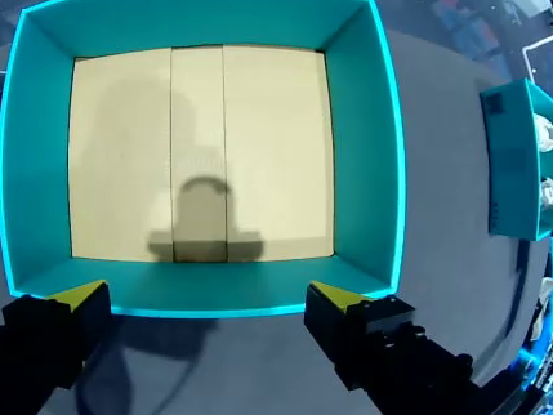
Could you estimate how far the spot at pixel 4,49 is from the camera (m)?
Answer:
0.217 m.
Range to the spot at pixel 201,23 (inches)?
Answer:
9.9 in.
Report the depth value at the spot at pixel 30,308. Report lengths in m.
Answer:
0.052 m.
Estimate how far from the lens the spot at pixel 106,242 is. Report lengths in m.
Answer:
0.298 m.
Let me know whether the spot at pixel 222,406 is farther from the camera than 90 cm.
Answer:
No.
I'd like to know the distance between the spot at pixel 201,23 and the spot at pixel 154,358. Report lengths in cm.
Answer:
45.2 cm.
